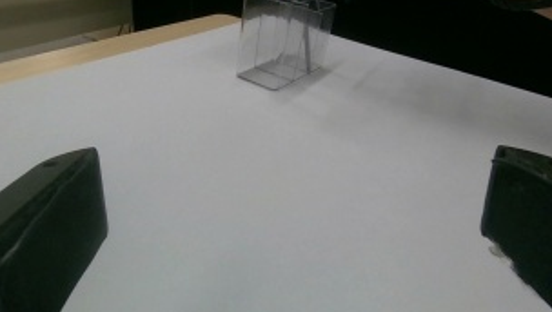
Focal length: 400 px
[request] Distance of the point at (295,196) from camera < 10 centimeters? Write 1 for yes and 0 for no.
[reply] 0
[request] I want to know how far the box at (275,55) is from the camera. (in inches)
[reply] I'd estimate 17.1 inches.
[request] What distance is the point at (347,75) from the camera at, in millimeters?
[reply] Its depth is about 531 millimeters.
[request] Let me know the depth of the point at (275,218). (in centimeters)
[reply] Approximately 27.7 centimeters.
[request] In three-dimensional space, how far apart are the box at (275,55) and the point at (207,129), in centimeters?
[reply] My estimate is 13.0 centimeters.
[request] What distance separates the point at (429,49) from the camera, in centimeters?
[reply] Looks like 98.8 centimeters.
